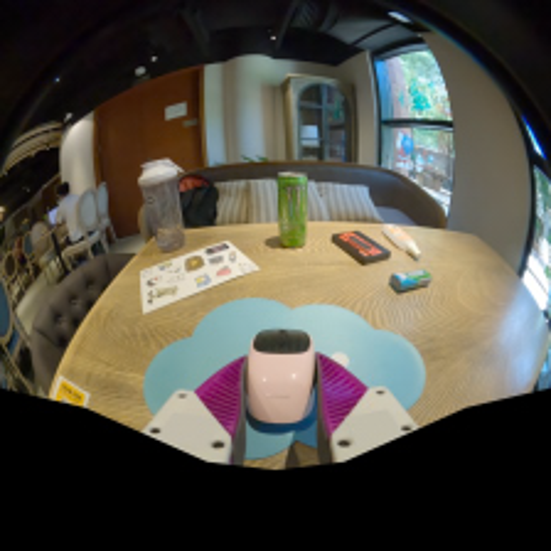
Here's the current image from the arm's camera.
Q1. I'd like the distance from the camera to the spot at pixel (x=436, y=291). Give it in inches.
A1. 11.9

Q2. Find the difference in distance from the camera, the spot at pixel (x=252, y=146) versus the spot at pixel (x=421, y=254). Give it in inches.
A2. 77.2

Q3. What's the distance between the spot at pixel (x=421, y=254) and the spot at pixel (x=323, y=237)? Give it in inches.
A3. 9.6

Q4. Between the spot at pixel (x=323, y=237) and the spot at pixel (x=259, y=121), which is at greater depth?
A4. spot at pixel (x=259, y=121)

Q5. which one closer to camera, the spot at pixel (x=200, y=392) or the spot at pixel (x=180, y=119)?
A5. spot at pixel (x=200, y=392)

